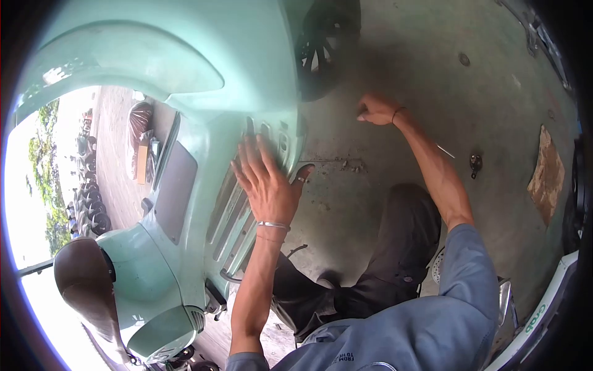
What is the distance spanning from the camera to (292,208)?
336 mm

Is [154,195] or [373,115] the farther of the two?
[154,195]

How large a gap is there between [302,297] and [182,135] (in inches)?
21.24

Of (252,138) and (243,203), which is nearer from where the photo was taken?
(252,138)

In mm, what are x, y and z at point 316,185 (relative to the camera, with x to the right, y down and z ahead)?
(70, 5, 695)

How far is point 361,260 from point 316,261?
0.183 meters

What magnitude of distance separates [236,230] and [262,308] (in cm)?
17.7

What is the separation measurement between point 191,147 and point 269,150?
0.163m

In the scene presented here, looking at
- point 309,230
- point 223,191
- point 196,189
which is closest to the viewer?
point 196,189

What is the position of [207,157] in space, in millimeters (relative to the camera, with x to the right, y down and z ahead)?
(-171, -51, 331)

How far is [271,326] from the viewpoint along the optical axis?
91.0cm

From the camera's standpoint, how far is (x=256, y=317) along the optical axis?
0.296 metres

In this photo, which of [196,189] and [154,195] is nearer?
[196,189]

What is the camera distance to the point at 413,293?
36.7cm

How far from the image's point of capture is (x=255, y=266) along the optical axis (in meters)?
0.317

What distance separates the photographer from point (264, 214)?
0.326m

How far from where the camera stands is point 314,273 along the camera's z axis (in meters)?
0.741

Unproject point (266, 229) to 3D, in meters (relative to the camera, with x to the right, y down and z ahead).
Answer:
(-0.053, 0.078, 0.324)

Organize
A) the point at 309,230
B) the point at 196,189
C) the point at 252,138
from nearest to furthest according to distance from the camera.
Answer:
the point at 252,138, the point at 196,189, the point at 309,230

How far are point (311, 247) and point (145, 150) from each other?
127.9cm

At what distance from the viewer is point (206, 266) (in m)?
0.440

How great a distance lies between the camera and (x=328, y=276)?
28.39 inches

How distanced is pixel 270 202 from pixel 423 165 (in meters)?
0.308
